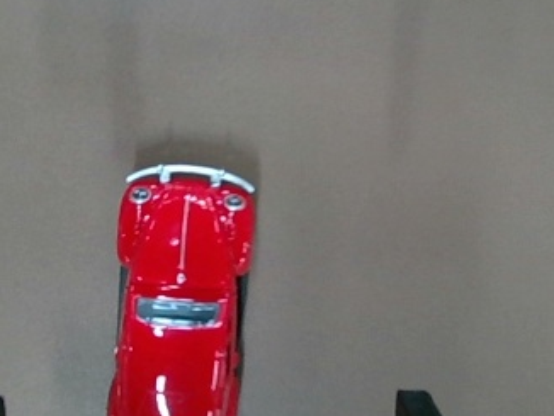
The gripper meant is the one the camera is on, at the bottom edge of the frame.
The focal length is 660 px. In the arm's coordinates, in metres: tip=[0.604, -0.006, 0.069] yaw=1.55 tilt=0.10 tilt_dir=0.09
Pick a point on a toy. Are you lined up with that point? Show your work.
Toy: at (182, 321)
Spot straight below the gripper: (212, 325)
Offset right in the picture: about -0.009 m
Offset up in the picture: about 0.002 m
Picture right, in the arm's axes = (cos(yaw), sin(yaw)) = (cos(1.55), sin(1.55)) = (0.021, 1.000)
Picture up, in the arm's axes = (-sin(yaw), cos(yaw)) = (-1.000, 0.021)
Move = offset right * picture right + offset up * picture up = -0.009 * (0.021, 1.000) + 0.002 * (-1.000, 0.021) = (-0.002, -0.009) m
Goal = tip + move = (0.604, -0.006) + (-0.002, -0.009) = (0.602, -0.015) m
Length of the move = sqrt((-0.002)^2 + (-0.009)^2) = 0.009 m
Lined up (within 0.02 m)? 0.009 < 0.02, so yes
